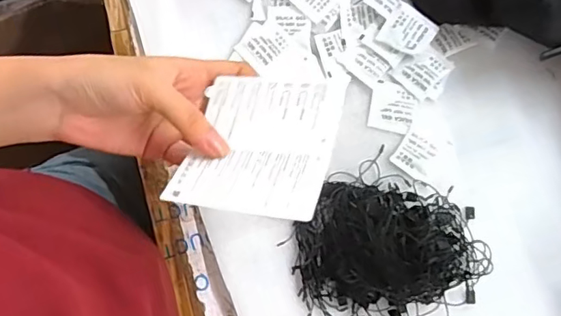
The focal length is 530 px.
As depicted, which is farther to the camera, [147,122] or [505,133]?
[505,133]

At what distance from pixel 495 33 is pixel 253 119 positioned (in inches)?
10.07

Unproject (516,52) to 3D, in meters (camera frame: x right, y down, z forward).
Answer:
(0.206, -0.092, 0.464)

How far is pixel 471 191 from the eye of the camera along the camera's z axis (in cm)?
44.5

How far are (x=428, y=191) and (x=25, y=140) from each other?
0.994 feet

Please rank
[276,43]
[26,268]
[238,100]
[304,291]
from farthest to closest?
1. [276,43]
2. [304,291]
3. [238,100]
4. [26,268]

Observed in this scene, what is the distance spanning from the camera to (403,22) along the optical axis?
0.45 metres

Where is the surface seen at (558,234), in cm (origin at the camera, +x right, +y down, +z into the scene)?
(22.9, 6.3, 43.7)

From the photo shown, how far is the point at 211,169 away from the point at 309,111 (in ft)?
0.23

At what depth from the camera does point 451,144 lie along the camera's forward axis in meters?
0.45

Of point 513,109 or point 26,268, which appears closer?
point 26,268

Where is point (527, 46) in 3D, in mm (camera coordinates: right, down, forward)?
(215, -97, 464)

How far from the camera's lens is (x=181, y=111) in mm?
315

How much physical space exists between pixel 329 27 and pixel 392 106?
0.09 meters

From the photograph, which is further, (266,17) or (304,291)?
(266,17)

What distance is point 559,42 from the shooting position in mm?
402

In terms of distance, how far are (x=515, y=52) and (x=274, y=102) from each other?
9.93 inches

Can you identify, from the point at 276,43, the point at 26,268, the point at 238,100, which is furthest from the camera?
the point at 276,43

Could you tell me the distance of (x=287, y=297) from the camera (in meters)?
0.42

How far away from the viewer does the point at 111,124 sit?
33.3cm

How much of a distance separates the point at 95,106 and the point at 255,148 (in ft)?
0.33

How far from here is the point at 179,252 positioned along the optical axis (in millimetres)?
438

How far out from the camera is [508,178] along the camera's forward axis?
17.72 inches
